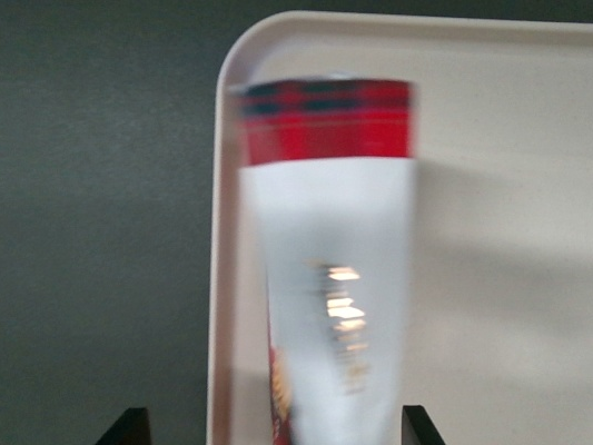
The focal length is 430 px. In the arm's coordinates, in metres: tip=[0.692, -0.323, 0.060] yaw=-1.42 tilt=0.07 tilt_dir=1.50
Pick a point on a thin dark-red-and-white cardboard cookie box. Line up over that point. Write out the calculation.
Thin dark-red-and-white cardboard cookie box: pixel (329, 300)
Spot straight below the gripper: (287, 362)
Offset right in the picture ≈ 0.023 m
Offset up in the picture ≈ 0.055 m
Picture right, in the arm's axes = (cos(yaw), sin(yaw)) = (cos(-1.42), sin(-1.42)) = (0.150, -0.989)
Picture up, in the arm's axes = (-sin(yaw), cos(yaw)) = (0.989, 0.150)
Move = offset right · picture right + offset up · picture up = 0.023 · (0.150, -0.989) + 0.055 · (0.989, 0.150) = (0.058, -0.014) m
New position = tip + move = (0.692, -0.323) + (0.058, -0.014) = (0.750, -0.337) m
Length of the move = √(0.058² + (-0.014)²) = 0.060 m
Lined up already (within 0.02 m)? 0.060 ≥ 0.02, so no
